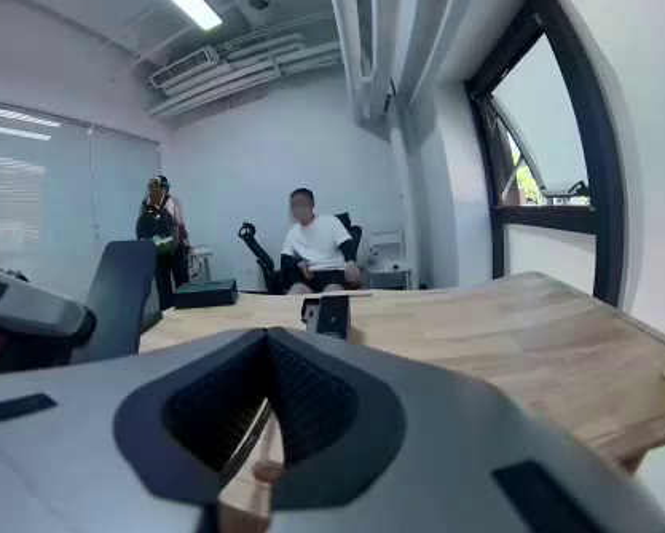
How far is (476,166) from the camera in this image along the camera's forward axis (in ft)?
4.851

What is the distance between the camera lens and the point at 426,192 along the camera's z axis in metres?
2.238

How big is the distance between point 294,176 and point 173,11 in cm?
239.7

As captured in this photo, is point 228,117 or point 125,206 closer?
point 125,206

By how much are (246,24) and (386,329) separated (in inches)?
129.78

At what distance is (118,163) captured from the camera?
1.954 meters

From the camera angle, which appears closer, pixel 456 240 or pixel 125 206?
pixel 456 240

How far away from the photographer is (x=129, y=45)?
4.502 ft

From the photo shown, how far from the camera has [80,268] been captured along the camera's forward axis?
1651 millimetres

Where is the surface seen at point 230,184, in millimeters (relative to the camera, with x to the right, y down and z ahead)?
(-1290, -1040, 2769)

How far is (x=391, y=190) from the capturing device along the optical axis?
2629mm

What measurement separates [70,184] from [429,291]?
3076 millimetres

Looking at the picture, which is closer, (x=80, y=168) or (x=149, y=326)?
(x=149, y=326)

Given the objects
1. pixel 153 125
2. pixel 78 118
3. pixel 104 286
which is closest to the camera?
pixel 104 286

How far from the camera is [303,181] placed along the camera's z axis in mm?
2687

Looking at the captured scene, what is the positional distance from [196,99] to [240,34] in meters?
1.022

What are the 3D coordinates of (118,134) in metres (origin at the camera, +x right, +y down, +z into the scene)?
(-2.534, -1.520, 1.864)

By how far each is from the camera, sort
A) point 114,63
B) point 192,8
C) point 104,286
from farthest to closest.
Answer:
point 114,63 > point 192,8 > point 104,286

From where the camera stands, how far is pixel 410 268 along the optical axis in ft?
7.642

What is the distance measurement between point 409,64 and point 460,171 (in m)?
0.851

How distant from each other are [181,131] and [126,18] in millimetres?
1735

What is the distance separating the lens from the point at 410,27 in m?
0.999

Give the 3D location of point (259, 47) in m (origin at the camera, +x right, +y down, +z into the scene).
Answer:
(-0.670, -2.375, 1.864)
